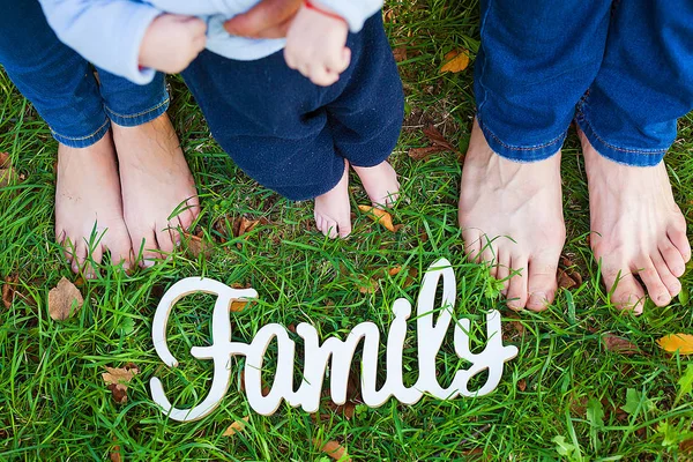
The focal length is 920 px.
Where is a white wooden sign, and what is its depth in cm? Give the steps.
Location: (334, 352)
Edges: (161, 356), (514, 349)
Size in the image = sqrt((514 - 161)**2 + (356 - 349)**2) = 353 px
Actual size ~ 36.0 cm
Distance from the camera = focal length * actual size / size in the image = 920 * 36.0 / 353 = 93.8 cm
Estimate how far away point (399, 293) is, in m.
0.968
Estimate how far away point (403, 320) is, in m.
0.947
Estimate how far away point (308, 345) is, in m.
0.946
